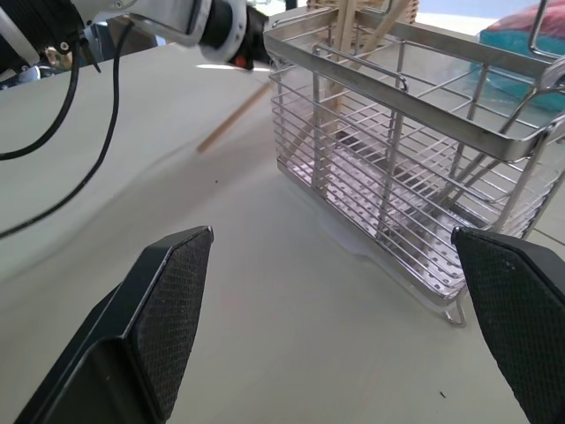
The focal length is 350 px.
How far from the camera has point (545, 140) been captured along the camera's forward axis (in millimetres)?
142

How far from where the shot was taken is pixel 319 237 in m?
0.291

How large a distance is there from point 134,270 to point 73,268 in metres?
0.252

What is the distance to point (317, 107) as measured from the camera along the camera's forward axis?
244 millimetres

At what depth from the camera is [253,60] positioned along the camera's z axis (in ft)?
1.180

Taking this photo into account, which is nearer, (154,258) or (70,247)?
(154,258)

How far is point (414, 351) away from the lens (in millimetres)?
216

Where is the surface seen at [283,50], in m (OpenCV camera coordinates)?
(0.003, -0.110, 0.235)

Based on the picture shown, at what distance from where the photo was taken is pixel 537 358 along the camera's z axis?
0.218 ft

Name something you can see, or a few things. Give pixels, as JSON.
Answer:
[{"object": "basket", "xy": [397, 177]}]

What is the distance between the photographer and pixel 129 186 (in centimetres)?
35.4

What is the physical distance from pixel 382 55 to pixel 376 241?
0.150 metres

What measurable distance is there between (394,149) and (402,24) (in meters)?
0.105

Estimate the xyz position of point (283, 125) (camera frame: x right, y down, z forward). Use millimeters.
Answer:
(4, -77, 308)

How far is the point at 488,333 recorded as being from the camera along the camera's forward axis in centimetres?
8.3

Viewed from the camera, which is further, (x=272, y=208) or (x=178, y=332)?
(x=272, y=208)

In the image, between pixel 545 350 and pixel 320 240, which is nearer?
pixel 545 350

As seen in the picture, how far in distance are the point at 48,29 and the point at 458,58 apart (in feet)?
0.928
